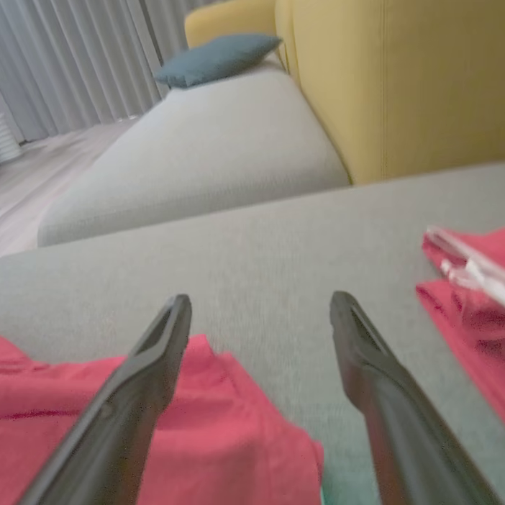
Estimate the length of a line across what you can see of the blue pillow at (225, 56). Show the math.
Real span ≈ 56.9 cm
Edge pixels: (159, 81), (276, 37)
Span in pixels = sqrt((276 - 159)^2 + (81 - 37)^2) = 125 px
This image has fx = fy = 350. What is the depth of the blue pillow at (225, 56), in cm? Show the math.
Distance = focal length * real span / span in pixels = 350 * 56.9 / 125 = 159.3 cm
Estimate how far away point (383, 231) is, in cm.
28.1
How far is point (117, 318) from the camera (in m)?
0.258
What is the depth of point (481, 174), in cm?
35.2
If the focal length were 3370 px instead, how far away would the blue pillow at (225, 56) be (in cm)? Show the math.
Distance = focal length * real span / span in pixels = 3370 * 56.9 / 125 = 1534.0 cm
